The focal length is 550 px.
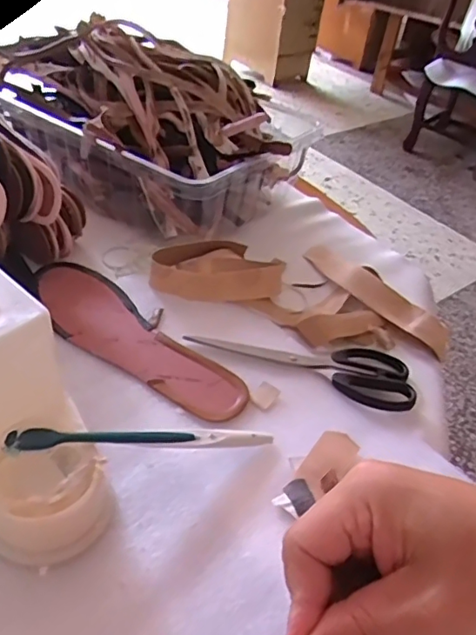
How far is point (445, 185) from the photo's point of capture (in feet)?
7.680

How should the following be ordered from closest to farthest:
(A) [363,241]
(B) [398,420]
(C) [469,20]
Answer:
1. (B) [398,420]
2. (A) [363,241]
3. (C) [469,20]

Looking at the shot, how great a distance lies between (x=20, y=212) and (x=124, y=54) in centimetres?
26.7

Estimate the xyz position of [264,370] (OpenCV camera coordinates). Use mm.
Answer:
(22, 45, 469)

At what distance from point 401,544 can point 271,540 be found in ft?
0.472

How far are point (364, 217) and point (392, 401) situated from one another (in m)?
1.731

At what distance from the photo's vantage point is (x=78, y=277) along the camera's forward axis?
53.4 cm

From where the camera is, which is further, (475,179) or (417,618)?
(475,179)

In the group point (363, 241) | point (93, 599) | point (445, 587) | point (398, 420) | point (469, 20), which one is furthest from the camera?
point (469, 20)

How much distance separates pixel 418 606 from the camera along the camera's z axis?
0.739 ft

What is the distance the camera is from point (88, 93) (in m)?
0.633

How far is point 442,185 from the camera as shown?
233.3cm

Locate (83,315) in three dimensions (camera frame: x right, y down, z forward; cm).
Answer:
(-14.1, -0.2, 49.8)

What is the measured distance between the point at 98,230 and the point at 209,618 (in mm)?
422

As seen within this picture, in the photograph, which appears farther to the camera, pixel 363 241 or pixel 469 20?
pixel 469 20

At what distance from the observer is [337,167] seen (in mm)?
2255

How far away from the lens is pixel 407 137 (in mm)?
2504

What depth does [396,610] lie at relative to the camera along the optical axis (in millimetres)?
227

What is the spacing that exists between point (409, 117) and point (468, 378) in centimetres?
159.3

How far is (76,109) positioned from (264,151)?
260 mm

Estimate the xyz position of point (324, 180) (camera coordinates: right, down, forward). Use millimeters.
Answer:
(358, -570, 2265)

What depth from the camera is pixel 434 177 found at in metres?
2.345

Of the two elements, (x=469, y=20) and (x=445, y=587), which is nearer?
(x=445, y=587)
